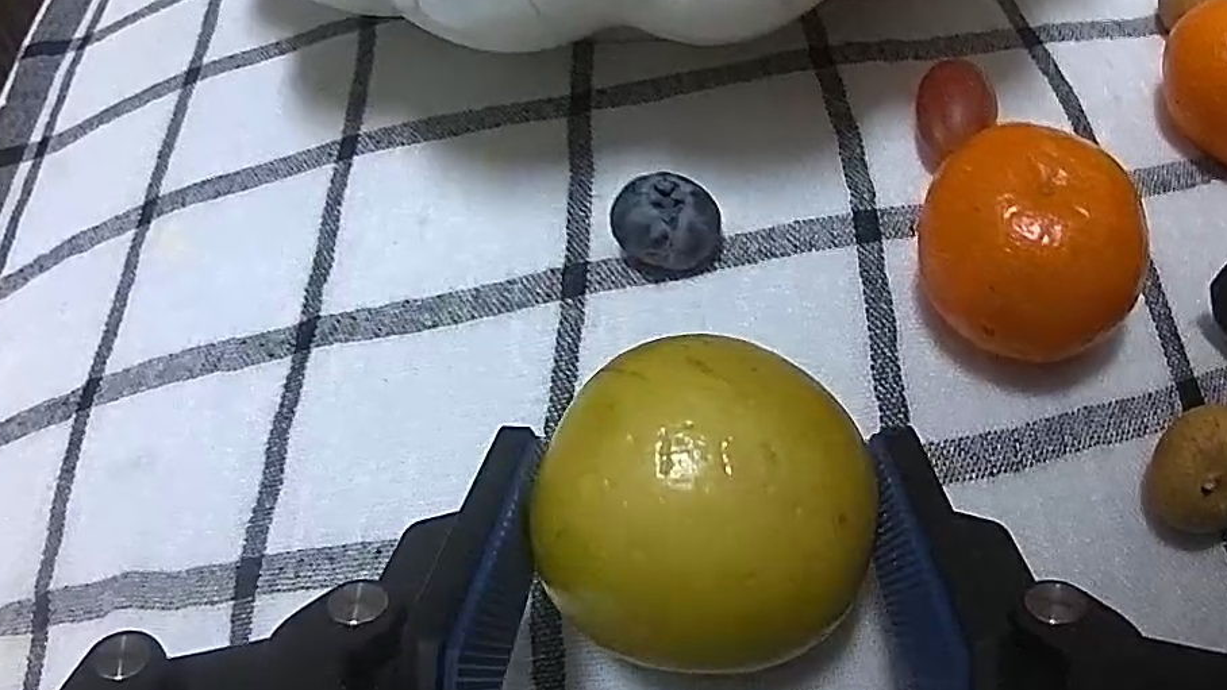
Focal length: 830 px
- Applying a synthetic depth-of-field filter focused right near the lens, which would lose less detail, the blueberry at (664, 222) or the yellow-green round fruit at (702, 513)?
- the yellow-green round fruit
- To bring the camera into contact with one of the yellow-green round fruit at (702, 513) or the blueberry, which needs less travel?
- the yellow-green round fruit
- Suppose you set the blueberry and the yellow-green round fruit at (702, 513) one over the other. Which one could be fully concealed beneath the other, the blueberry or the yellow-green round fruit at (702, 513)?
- the blueberry
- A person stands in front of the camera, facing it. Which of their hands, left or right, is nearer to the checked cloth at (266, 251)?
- right
